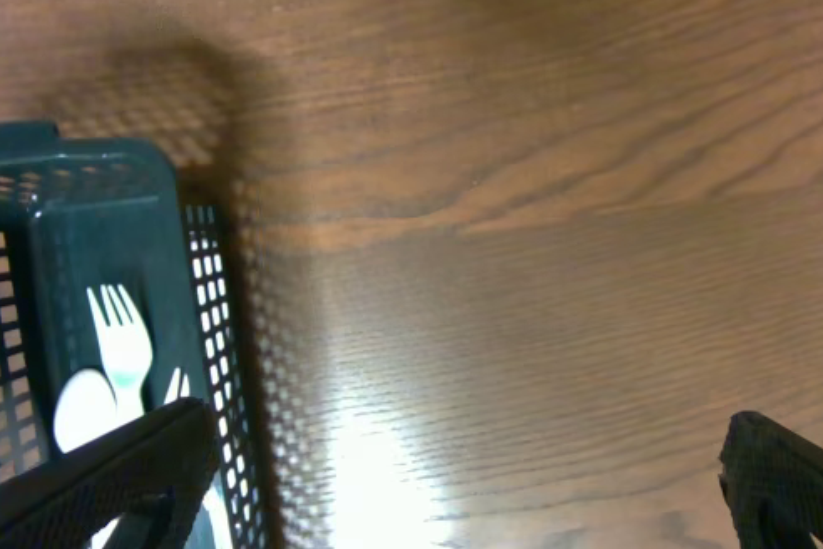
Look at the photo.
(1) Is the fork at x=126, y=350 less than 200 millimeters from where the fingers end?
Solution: no
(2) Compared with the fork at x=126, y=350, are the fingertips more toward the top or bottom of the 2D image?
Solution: bottom
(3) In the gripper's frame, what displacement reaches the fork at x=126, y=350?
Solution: 180 millimeters to the left, 96 millimeters down and 163 millimeters forward
